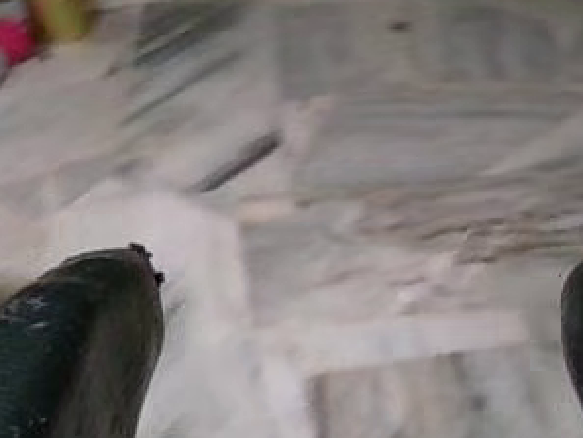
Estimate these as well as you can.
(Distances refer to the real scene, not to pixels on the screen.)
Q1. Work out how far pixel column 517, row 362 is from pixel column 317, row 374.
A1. approx. 25.5 cm

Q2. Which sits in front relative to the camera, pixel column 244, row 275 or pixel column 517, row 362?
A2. pixel column 517, row 362

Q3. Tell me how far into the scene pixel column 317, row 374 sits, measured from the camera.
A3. approx. 102.6 cm

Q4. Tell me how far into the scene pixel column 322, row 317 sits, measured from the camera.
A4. approx. 109.7 cm

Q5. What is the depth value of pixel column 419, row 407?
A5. approx. 97.1 cm

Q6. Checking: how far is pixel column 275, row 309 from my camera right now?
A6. approx. 112.0 cm

